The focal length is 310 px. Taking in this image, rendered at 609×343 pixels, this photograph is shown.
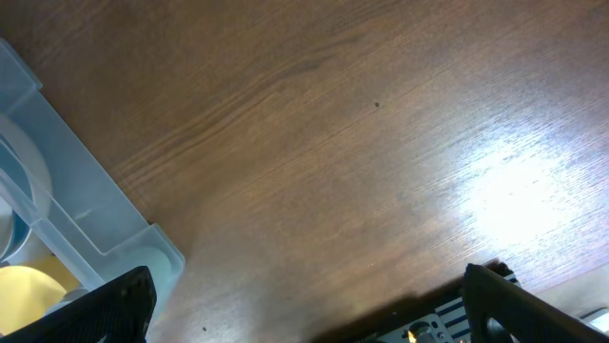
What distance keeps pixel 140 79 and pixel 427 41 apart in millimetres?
320

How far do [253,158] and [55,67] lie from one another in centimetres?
25.1

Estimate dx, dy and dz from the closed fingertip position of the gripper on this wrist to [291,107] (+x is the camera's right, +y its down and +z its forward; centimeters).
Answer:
(-1.1, -10.6, 25.3)

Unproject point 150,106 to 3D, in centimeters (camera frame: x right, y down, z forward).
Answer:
(-17.5, -7.5, 35.7)

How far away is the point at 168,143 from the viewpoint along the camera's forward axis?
0.367 meters

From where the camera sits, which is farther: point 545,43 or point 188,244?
point 188,244

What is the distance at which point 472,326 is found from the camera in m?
0.088

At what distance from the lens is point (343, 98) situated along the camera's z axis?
342mm

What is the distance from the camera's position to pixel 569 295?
384mm

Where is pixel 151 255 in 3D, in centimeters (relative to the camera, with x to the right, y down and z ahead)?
(-19.0, 10.8, 39.0)

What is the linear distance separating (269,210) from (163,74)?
198 mm

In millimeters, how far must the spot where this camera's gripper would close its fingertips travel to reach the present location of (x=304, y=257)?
308

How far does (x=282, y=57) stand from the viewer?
335mm

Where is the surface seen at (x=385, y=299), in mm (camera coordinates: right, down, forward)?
(110, 168, 401)

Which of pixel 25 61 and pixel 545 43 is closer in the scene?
pixel 545 43

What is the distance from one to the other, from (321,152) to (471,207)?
190 millimetres

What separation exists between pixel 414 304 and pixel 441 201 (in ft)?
0.470

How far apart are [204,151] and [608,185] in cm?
46.7

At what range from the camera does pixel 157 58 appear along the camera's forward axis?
1.127 feet

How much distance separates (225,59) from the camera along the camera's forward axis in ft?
1.113

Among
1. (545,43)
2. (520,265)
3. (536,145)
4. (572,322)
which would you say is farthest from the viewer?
(520,265)

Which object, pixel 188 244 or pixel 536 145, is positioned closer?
pixel 536 145

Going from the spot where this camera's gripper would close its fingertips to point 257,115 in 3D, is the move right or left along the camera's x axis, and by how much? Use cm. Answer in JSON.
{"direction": "left", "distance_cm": 5.0}

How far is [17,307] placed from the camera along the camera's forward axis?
1.192 feet

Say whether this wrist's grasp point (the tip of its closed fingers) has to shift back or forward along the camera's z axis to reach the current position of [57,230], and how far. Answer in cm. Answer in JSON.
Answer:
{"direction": "forward", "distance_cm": 16.6}

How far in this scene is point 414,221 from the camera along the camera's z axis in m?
0.373

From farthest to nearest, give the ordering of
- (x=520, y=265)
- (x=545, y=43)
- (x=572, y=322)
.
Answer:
1. (x=520, y=265)
2. (x=545, y=43)
3. (x=572, y=322)
